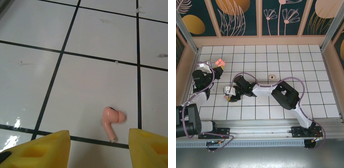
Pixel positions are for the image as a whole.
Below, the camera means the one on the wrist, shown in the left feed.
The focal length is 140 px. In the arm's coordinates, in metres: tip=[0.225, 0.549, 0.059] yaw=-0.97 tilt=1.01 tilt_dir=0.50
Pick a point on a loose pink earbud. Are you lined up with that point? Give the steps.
Loose pink earbud: pixel (111, 120)
Going straight down, the gripper lands at: (92, 145)
Gap right in the picture ≈ 0.019 m
Gap up in the picture ≈ 0.023 m
Picture right, in the arm's axes = (cos(yaw), sin(yaw)) = (cos(-0.97), sin(-0.97)) = (0.565, -0.825)
Picture up, in the arm's axes = (-sin(yaw), cos(yaw)) = (0.825, 0.565)
Move = gap right × picture right + gap up × picture up = 0.019 × (0.565, -0.825) + 0.023 × (0.825, 0.565) = (0.030, -0.003) m
Goal = tip + move = (0.225, 0.549) + (0.030, -0.003) = (0.255, 0.546) m
Length of the move = √(0.030² + (-0.003)²) = 0.030 m
Lined up (within 0.02 m)? 0.030 ≥ 0.02, so no
